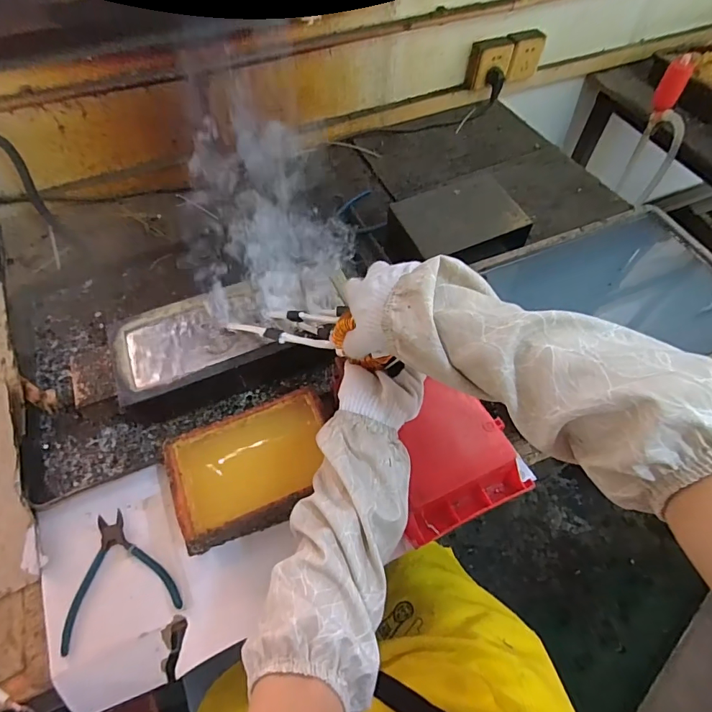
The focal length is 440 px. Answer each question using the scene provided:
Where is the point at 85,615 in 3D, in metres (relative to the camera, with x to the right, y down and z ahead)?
(-0.304, 0.292, 0.495)

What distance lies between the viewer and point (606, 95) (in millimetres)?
1205

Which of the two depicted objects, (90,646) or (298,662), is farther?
(90,646)

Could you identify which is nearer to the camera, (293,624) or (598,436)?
(598,436)

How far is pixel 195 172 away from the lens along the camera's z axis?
70.5 cm

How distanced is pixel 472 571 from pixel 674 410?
1.200 meters

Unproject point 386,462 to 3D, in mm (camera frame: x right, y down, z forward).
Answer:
(28, 98, 408)

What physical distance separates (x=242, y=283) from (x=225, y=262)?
43 mm

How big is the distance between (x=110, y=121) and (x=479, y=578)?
140.6 centimetres

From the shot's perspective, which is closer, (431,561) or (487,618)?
(487,618)

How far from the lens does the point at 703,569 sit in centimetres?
23.0

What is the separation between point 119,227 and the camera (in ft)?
2.812

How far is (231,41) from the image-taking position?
699mm

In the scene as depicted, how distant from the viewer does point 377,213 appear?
0.894 metres

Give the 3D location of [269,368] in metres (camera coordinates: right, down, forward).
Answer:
(-0.129, 0.019, 0.657)

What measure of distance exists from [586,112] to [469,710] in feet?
4.702

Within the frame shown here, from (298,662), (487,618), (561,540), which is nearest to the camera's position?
(298,662)

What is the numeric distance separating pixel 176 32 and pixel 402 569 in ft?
3.011

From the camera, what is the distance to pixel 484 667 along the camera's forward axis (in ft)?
1.563

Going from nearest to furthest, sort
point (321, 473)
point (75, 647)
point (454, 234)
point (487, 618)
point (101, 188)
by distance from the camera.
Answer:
point (321, 473)
point (75, 647)
point (487, 618)
point (454, 234)
point (101, 188)

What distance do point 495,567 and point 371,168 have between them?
110.8 cm

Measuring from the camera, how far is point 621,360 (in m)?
0.259

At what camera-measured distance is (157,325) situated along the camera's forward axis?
61.6 cm
